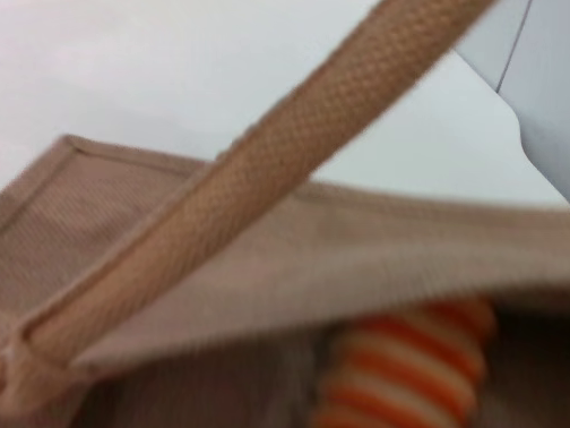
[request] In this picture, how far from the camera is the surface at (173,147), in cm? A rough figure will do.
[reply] 39 cm.
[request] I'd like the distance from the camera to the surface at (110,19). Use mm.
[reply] 481 mm.
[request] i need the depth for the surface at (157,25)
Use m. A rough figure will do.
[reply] 0.48 m.
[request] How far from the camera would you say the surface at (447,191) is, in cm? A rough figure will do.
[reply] 38 cm.
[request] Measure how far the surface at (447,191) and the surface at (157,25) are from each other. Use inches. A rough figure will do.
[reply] 9 in.
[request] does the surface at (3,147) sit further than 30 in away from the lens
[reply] No.
